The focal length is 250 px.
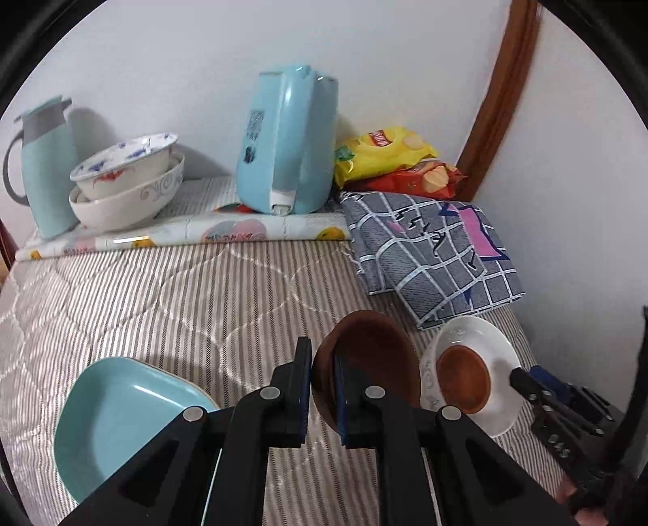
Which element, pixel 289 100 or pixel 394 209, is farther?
pixel 394 209

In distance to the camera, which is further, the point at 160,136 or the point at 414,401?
the point at 160,136

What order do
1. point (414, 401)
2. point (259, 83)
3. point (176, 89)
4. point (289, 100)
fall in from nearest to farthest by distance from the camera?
point (414, 401)
point (289, 100)
point (259, 83)
point (176, 89)

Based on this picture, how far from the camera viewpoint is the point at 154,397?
0.520 ft

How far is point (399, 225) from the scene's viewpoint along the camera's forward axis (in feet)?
0.985

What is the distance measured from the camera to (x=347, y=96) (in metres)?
0.354

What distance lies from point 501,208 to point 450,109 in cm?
25.0

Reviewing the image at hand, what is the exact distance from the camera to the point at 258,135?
26.5cm

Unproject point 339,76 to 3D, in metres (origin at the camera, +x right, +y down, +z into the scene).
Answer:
(0.035, -0.351, 0.321)

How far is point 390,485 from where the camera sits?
0.134ft

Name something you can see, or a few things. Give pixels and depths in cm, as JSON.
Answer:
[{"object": "dark brown saucer", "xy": [367, 360], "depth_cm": 13.6}]

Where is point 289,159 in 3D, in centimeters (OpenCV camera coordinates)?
(-3.0, -12.0, 22.6)

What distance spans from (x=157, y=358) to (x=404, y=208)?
0.336m

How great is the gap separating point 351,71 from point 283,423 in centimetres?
48.2

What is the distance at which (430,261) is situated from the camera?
0.284 m

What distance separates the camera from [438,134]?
436 millimetres

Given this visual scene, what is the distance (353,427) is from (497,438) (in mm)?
261

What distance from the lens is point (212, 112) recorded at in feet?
1.058
